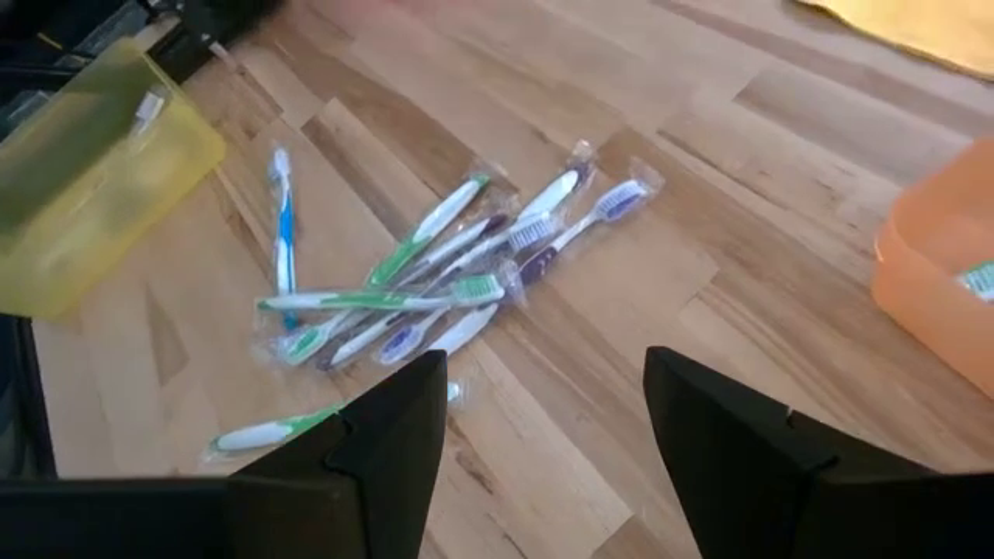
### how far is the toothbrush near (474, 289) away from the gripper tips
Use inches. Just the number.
8.4

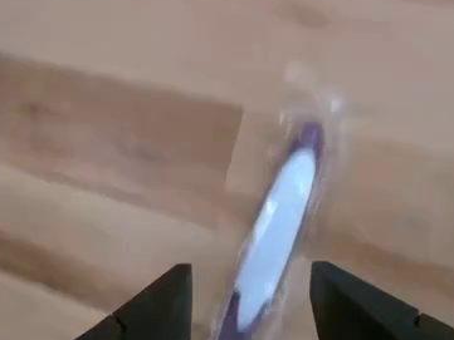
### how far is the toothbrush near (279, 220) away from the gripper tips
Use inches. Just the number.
1.2

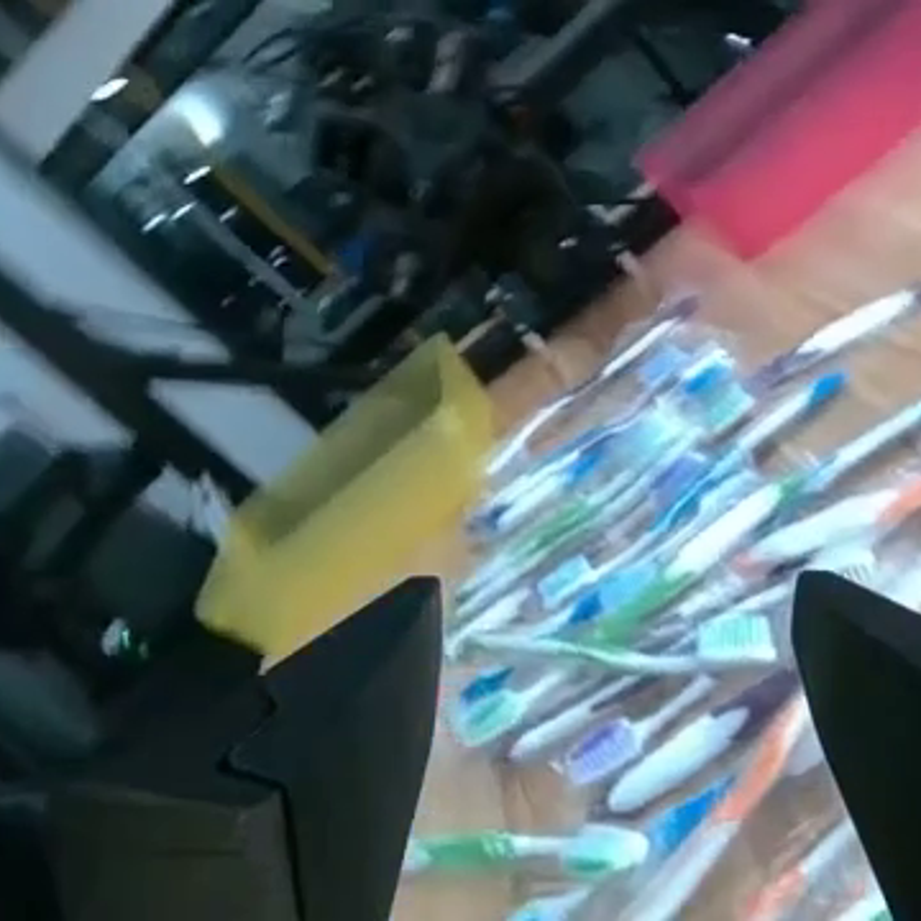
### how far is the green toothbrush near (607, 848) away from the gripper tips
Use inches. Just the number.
8.4

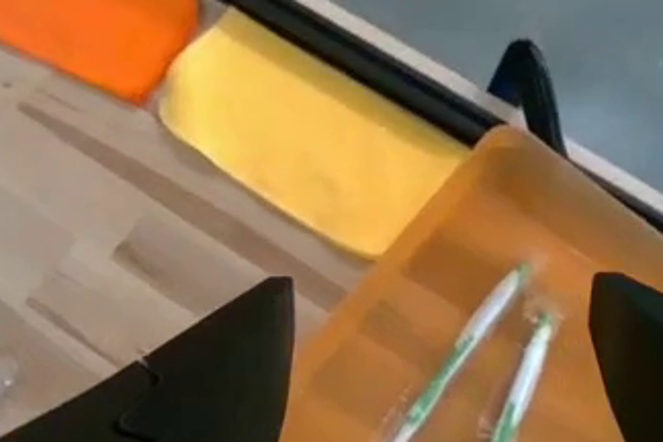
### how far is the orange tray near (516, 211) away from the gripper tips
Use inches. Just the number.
12.3

